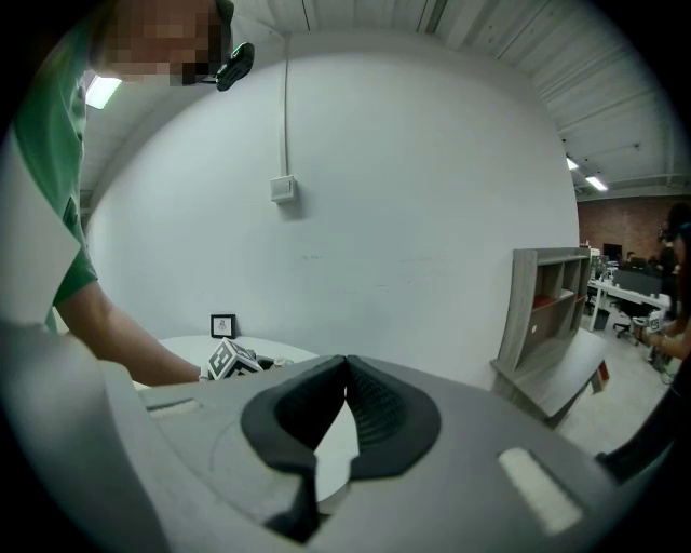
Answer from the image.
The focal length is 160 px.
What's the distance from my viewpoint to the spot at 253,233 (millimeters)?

598

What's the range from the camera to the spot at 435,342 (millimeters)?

665

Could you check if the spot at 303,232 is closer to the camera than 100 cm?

yes

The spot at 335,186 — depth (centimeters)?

56.9

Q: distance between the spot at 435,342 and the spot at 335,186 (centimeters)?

79.6

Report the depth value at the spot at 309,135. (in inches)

21.0

